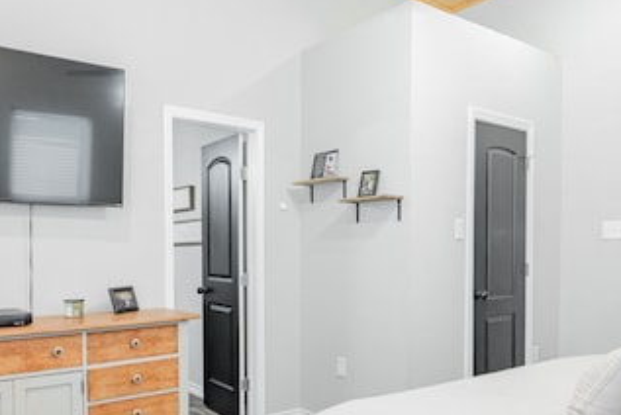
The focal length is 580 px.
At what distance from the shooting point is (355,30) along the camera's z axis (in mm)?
4025

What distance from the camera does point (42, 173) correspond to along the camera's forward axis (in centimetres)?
305

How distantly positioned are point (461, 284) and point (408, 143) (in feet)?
3.34

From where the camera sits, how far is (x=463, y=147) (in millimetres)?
3921

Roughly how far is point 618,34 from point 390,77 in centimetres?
184

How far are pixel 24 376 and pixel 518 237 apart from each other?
11.1ft

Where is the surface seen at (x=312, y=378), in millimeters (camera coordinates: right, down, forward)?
(13, 1251, 4113)

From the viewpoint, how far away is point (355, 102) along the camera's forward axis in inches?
157

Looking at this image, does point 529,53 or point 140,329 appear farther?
point 529,53

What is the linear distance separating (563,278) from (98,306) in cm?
339

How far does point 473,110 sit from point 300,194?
1312 mm

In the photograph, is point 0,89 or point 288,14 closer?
point 0,89

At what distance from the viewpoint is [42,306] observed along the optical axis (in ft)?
10.1

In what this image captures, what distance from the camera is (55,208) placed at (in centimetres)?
318

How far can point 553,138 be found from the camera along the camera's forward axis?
4.58 metres

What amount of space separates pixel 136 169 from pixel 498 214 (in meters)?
2.48

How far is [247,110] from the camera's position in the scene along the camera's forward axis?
406cm

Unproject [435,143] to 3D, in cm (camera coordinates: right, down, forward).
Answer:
(79, -39, 375)

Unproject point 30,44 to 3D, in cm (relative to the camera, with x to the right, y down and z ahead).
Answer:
(-152, -87, 322)

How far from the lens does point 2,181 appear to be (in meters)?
2.91

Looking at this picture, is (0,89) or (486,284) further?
(486,284)
